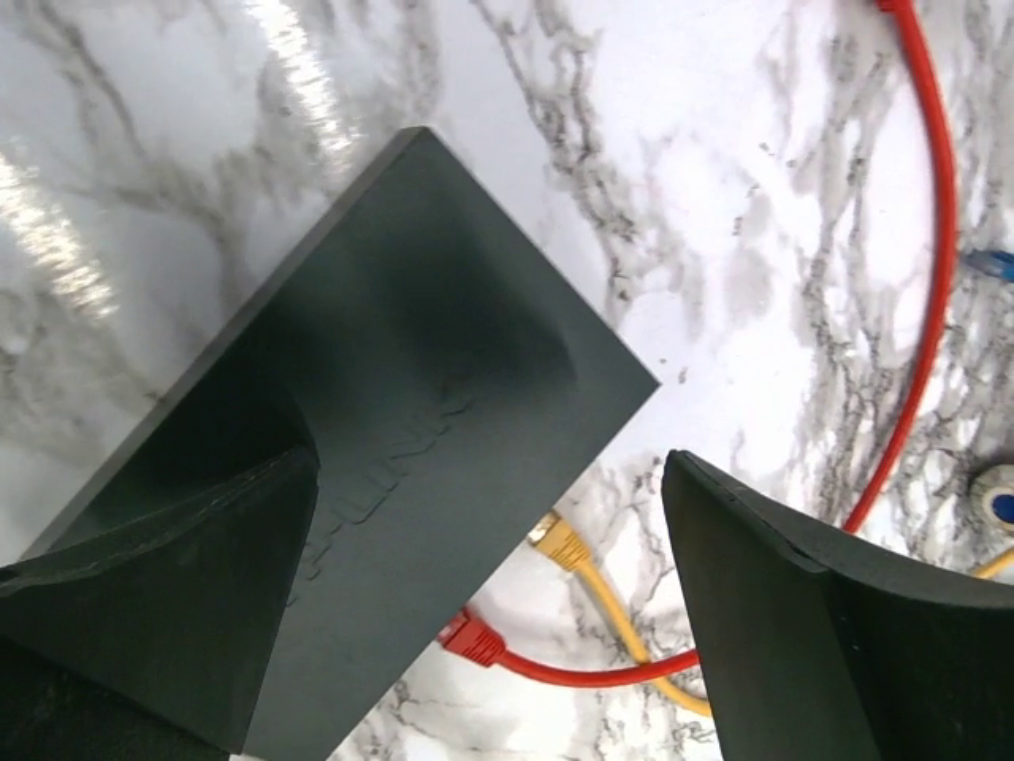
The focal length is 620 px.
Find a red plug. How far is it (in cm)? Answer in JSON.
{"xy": [466, 638], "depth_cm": 20.0}
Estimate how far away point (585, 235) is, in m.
0.188
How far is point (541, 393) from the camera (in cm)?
17.0
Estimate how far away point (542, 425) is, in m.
0.174
